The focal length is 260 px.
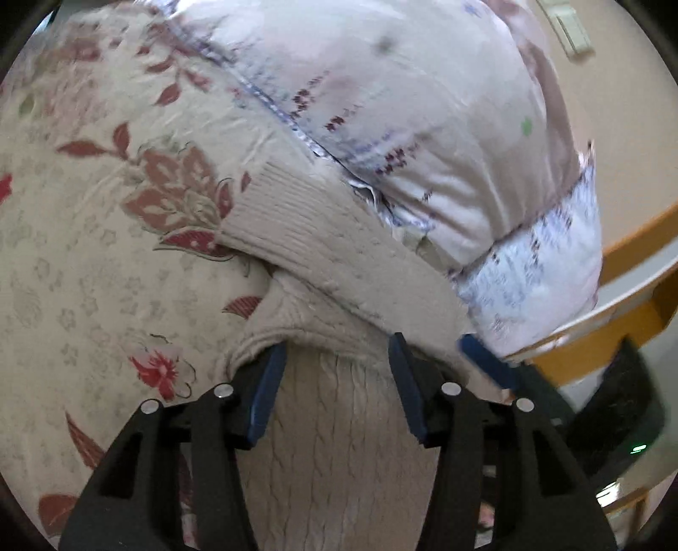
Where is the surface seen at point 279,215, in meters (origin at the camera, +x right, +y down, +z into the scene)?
(-0.037, -0.038, 0.158)

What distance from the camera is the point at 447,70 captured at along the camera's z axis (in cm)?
15.9

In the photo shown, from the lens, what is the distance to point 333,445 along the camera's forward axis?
12.4 centimetres

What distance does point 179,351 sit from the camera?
90 millimetres

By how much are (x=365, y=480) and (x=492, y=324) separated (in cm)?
48.0

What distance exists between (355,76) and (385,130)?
0.192ft

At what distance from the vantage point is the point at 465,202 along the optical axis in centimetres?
27.3

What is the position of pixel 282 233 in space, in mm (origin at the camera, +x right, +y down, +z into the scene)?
(-33, -26, 153)

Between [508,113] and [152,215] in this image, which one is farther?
[508,113]

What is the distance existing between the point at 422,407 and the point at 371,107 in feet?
0.735

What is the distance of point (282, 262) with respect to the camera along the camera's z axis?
0.472 feet

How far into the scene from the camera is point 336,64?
0.162 meters

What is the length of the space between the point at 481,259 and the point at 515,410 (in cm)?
39.8

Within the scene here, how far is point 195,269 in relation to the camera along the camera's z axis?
0.111 meters

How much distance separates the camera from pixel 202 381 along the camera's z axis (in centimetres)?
9.3

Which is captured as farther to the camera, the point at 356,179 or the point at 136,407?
the point at 356,179

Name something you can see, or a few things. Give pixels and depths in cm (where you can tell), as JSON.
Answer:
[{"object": "switch plate", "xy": [571, 30]}, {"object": "large pale floral pillow", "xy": [423, 118], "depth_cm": 19.4}, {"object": "beige cable-knit sweater", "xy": [339, 271]}, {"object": "floral bedspread", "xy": [85, 263]}]
